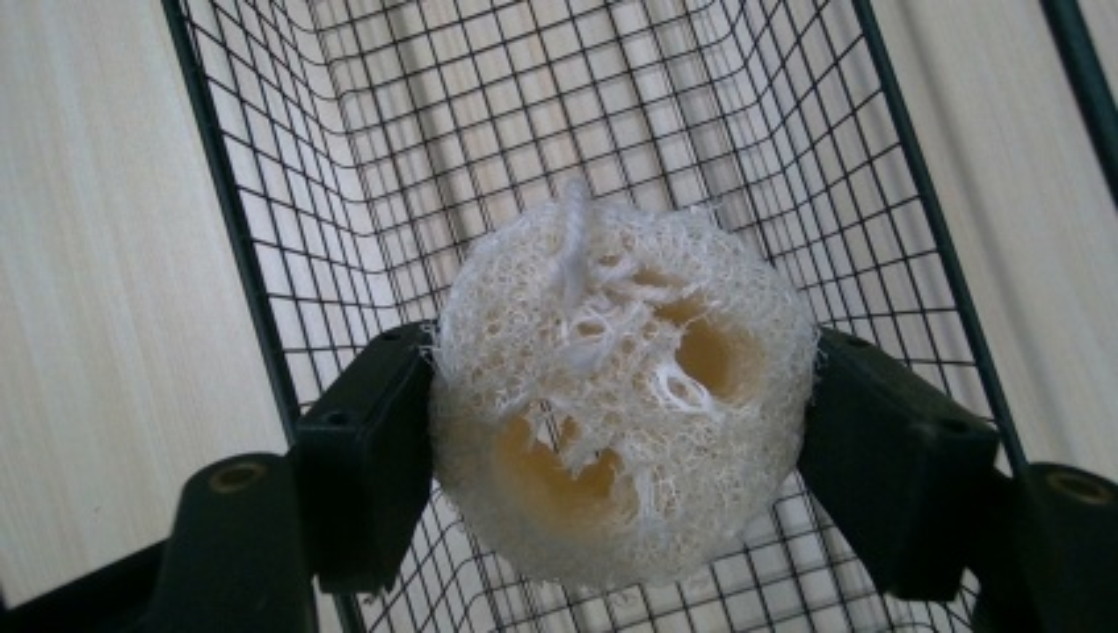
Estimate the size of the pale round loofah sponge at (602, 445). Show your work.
Actual size: about 5.0 cm
Endpoints: (566, 580), (665, 214)
Size in the image = sqrt((665 - 566)^2 + (580 - 214)^2) = 379 px
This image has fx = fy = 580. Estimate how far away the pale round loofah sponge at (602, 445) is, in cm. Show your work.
Depth = focal length * actual size / size in the image = 580 * 5.0 / 379 = 7.7 cm
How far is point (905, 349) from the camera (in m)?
0.19
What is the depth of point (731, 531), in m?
0.08
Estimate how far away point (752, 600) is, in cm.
19.4
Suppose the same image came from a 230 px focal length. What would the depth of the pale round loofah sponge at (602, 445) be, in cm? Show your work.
Depth = focal length * actual size / size in the image = 230 * 5.0 / 379 = 3.0 cm
